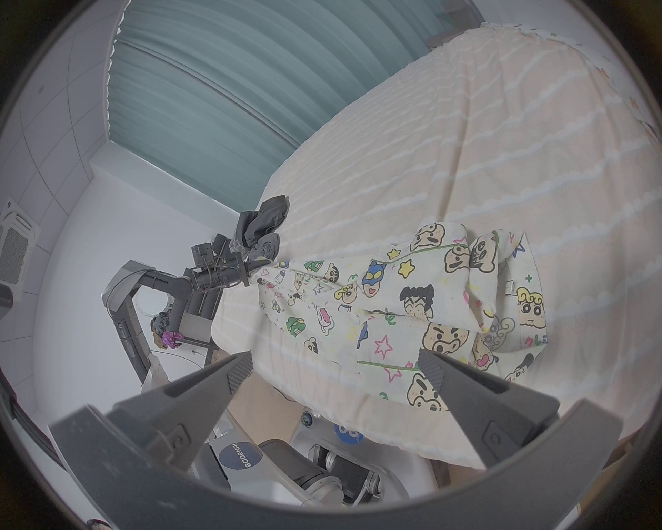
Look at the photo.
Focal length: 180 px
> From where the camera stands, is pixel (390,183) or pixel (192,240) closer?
Pixel (390,183).
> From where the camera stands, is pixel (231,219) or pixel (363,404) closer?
Pixel (363,404).
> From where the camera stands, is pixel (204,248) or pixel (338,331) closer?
Pixel (338,331).
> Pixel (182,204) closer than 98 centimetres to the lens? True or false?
False.
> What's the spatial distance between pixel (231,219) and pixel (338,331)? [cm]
284.4 centimetres.
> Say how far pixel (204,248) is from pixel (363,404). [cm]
48.2 centimetres.
